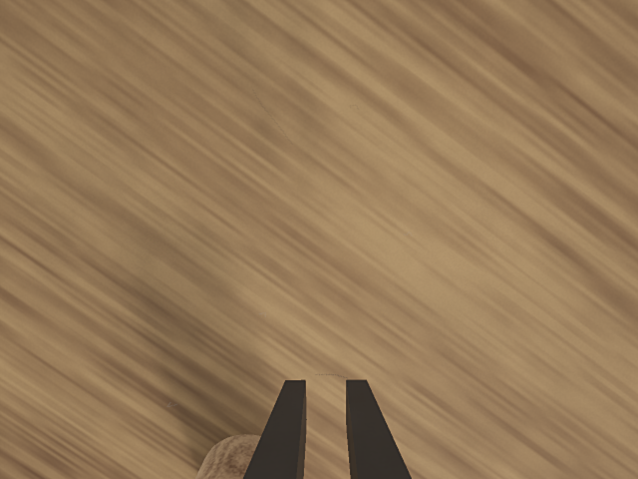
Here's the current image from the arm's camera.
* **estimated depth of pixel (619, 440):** 5.7 in
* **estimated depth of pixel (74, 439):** 6.3 in
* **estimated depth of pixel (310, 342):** 5.7 in
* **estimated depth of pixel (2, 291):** 5.9 in
